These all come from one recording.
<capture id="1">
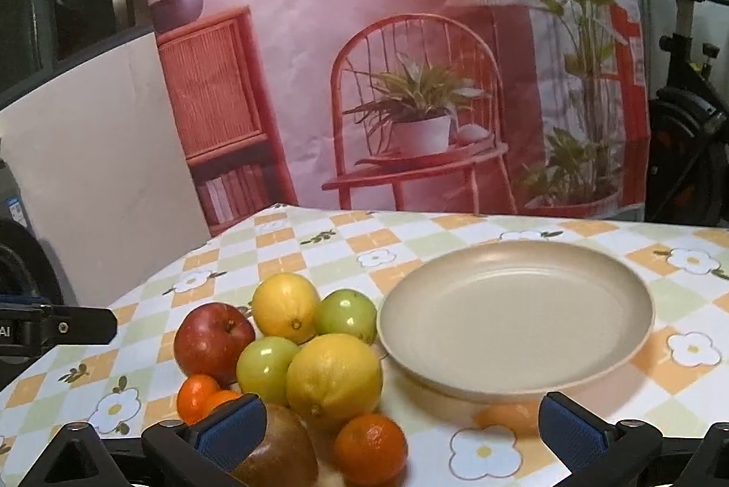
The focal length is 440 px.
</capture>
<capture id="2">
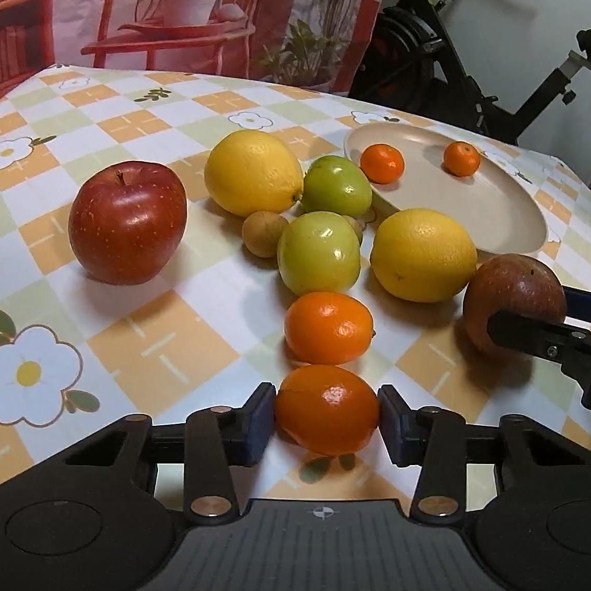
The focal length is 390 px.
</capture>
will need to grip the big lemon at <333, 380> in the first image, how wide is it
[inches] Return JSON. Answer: {"answer_in": 2.1}
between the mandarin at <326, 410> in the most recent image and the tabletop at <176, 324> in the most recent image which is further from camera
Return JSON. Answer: {"answer": "tabletop"}
